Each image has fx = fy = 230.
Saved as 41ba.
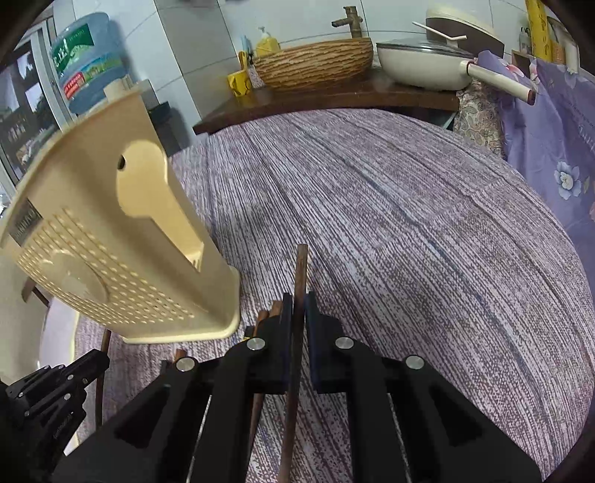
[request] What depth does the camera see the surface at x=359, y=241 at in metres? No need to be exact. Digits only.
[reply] 0.18
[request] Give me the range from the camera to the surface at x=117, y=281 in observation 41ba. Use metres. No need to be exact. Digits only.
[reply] 0.09
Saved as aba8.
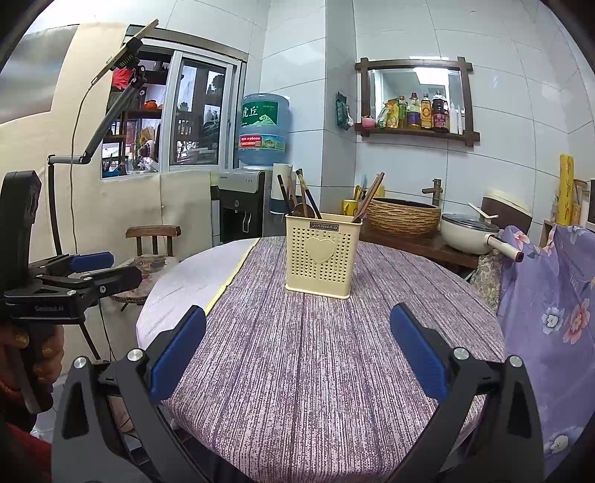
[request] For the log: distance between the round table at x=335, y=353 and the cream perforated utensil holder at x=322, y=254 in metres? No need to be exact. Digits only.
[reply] 0.19
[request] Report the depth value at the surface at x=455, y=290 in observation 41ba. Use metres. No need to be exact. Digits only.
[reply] 0.13
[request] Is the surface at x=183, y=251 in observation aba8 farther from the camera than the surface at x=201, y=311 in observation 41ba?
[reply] yes
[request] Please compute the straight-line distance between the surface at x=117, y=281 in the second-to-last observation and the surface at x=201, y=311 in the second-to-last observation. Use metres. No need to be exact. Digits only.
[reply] 0.05
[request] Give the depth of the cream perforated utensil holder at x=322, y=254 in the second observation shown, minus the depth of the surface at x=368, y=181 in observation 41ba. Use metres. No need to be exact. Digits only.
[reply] 0.20
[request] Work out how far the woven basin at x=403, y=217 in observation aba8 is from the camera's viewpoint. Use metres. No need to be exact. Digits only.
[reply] 0.88
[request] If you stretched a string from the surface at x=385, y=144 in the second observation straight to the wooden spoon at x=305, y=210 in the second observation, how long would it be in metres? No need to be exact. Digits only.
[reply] 1.09
